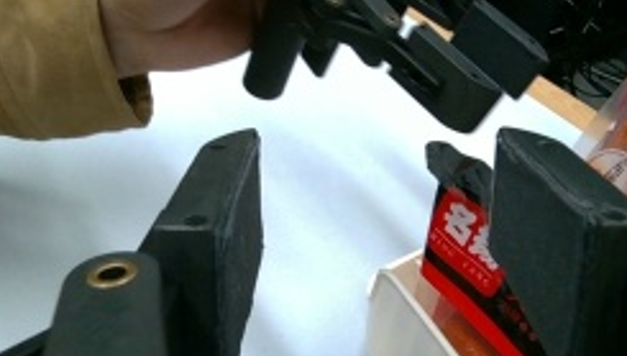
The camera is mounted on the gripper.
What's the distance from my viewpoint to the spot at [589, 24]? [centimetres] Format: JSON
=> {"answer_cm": 184}
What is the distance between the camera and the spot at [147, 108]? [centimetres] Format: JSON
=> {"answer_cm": 32}
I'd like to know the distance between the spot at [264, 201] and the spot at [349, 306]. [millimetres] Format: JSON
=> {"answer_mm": 106}
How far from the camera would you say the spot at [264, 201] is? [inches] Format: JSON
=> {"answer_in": 17}
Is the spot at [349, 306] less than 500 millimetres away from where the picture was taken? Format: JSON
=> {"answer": true}
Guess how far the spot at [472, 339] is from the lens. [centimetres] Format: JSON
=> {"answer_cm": 25}
